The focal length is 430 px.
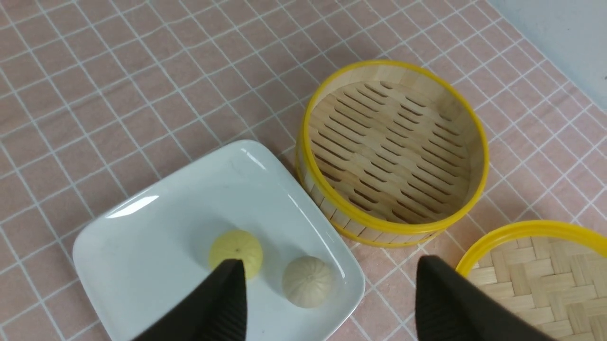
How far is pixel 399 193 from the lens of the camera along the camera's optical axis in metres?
0.512

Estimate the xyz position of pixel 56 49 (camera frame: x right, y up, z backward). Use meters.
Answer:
(-0.330, 0.167, -0.557)

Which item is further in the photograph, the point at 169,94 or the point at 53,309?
the point at 169,94

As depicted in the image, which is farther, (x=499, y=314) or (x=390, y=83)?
(x=390, y=83)

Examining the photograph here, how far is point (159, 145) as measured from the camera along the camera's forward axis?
0.520 metres

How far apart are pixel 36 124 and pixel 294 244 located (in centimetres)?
33.4

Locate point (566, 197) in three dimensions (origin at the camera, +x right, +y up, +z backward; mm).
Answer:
(339, -25, -577)

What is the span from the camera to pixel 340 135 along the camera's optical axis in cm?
53.5

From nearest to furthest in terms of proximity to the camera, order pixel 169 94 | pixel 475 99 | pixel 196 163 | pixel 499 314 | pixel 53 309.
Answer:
pixel 499 314, pixel 53 309, pixel 196 163, pixel 169 94, pixel 475 99

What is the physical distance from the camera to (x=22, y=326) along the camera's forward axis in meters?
0.415

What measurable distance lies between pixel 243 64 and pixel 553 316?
1.601 ft

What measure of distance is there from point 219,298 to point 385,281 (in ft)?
1.379

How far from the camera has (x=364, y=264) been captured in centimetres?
49.5

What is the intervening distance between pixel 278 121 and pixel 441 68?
268 mm

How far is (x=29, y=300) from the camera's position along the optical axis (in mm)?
426

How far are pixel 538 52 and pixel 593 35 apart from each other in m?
0.089

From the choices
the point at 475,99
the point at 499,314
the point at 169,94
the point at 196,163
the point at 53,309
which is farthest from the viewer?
the point at 475,99

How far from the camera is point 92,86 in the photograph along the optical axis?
0.541 metres

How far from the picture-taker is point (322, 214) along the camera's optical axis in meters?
0.490

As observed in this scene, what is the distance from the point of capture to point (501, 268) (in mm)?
503

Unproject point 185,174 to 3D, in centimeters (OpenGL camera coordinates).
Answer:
(-14.5, 0.4, -49.2)

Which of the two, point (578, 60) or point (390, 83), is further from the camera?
point (578, 60)

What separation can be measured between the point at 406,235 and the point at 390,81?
0.717ft
